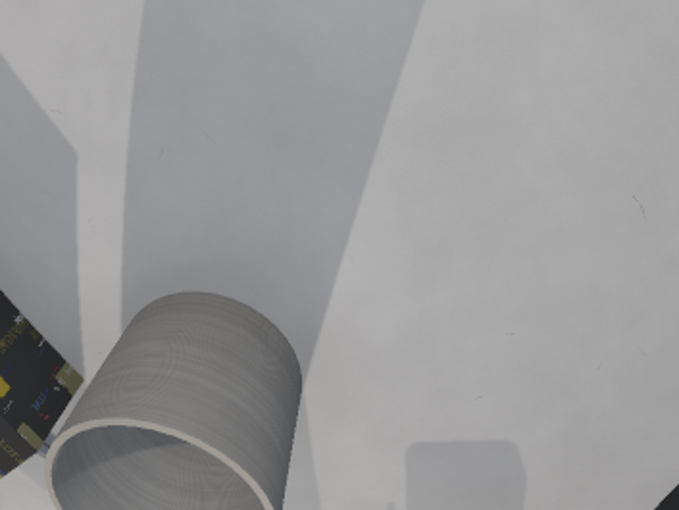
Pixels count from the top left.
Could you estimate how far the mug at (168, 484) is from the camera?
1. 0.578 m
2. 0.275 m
2
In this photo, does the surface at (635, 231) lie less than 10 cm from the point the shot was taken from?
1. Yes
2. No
2
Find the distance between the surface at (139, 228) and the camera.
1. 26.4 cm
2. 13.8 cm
1
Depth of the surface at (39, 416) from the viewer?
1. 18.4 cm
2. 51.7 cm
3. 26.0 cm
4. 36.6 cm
3
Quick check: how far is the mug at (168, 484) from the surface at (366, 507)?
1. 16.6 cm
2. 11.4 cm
2
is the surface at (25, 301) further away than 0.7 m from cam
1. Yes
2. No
2
